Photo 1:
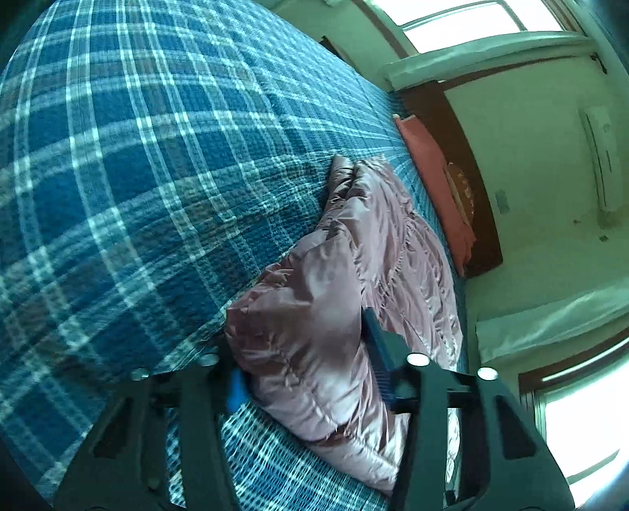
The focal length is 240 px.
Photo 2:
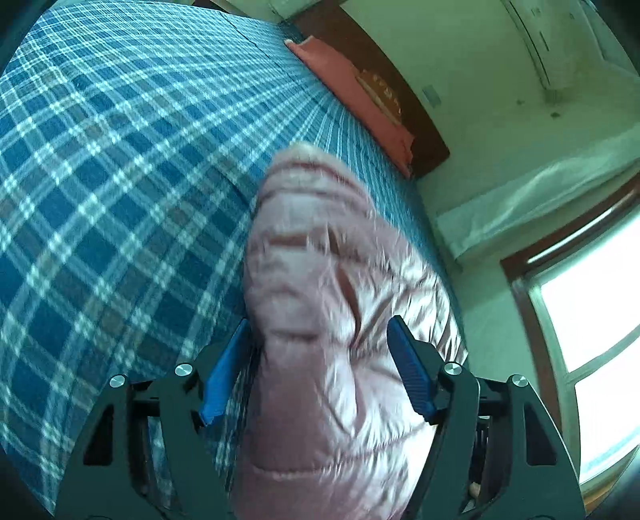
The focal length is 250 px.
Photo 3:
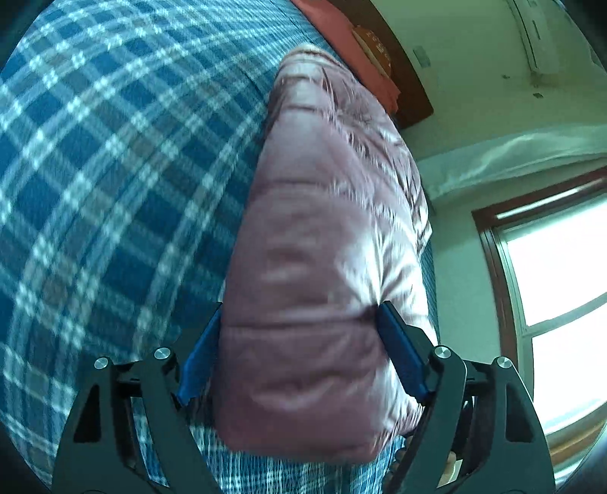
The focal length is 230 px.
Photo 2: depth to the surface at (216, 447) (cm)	10.1
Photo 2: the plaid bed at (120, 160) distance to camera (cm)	11.3
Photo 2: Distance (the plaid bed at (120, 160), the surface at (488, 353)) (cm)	112.4
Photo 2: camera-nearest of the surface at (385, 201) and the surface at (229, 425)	surface at (229, 425)
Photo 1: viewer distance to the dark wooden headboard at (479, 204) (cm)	136.8
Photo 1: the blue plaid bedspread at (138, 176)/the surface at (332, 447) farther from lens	surface at (332, 447)
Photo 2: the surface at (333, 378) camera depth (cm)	10.4
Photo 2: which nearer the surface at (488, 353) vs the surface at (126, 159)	surface at (126, 159)
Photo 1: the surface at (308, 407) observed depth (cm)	8.9
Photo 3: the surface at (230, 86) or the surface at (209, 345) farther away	surface at (230, 86)
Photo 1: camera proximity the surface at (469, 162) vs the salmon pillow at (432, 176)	salmon pillow at (432, 176)
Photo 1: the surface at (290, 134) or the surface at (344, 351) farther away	surface at (290, 134)
